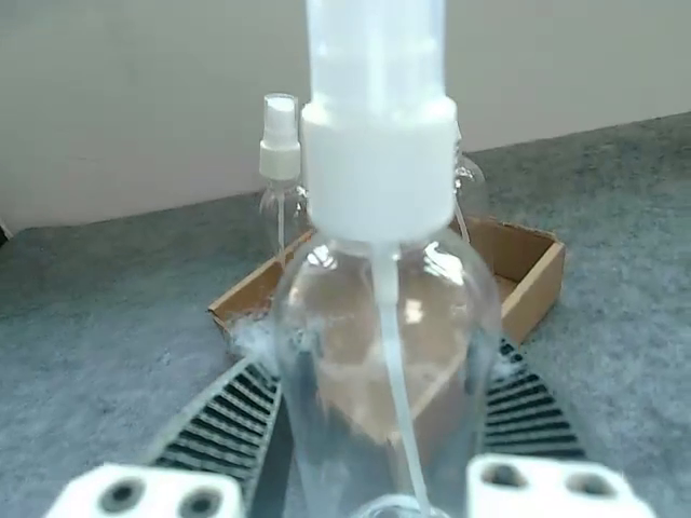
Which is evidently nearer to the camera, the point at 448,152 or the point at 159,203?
the point at 448,152

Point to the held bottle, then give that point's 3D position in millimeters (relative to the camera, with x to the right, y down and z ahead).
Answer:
(378, 174), at (5, -12, 70)

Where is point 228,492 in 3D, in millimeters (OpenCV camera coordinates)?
(-16, 33, 69)

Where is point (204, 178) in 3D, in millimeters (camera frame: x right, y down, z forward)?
(-142, -80, 492)

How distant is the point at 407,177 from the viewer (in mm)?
71

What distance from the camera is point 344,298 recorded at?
80 mm

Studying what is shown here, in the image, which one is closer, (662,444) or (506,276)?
(662,444)

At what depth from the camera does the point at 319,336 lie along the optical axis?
0.271 ft

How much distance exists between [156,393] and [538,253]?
252mm

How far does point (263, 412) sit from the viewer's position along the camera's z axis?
0.09m

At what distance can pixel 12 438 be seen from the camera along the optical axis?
1.041 feet

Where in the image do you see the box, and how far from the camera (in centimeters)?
(531, 273), 25.0 centimeters

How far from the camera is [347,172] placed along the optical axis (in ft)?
0.23

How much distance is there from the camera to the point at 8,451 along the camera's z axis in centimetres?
31.0

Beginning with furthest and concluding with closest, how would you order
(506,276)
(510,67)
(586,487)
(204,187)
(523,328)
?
(204,187) → (510,67) → (506,276) → (523,328) → (586,487)

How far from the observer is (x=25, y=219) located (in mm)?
548

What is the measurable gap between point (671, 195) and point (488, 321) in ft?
1.03

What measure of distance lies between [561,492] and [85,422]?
1.066 ft
